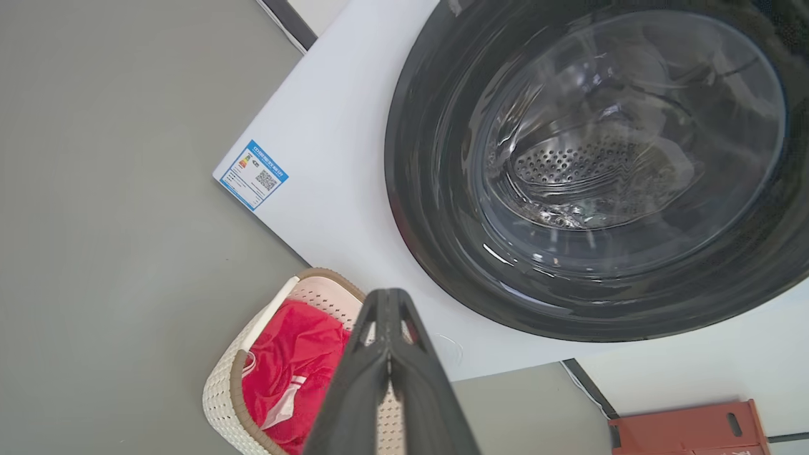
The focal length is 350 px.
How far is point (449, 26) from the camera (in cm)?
34.2
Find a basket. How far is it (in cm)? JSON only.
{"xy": [316, 287], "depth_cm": 50.5}
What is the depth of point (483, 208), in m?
0.480
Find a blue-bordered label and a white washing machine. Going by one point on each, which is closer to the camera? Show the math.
Blue-bordered label: pixel (252, 179), depth ≈ 55.7 cm
White washing machine: pixel (557, 163), depth ≈ 46.1 cm
Compare the depths: 46.1 < 55.7
Closer to the camera: white washing machine
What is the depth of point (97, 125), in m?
0.469
